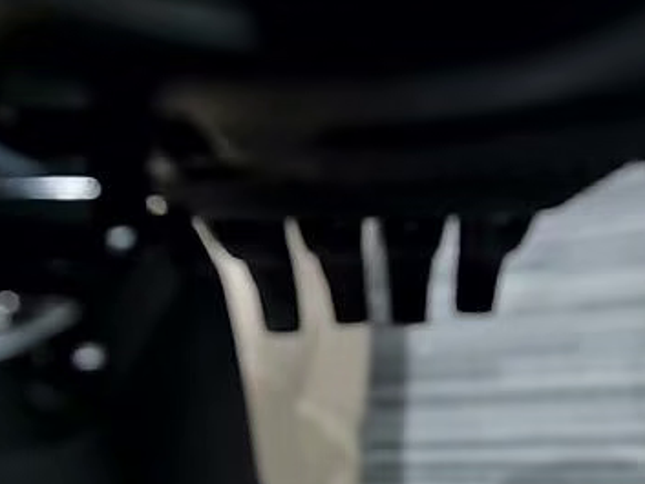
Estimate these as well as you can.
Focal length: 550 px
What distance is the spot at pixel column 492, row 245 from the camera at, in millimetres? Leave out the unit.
116
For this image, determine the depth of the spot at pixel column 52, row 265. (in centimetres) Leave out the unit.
7.5
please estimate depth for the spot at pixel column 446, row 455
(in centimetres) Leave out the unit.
62.9
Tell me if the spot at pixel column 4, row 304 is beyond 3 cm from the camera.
yes
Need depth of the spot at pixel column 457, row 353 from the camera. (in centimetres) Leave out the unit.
67.8
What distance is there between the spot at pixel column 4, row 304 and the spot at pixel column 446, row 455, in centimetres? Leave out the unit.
63.8
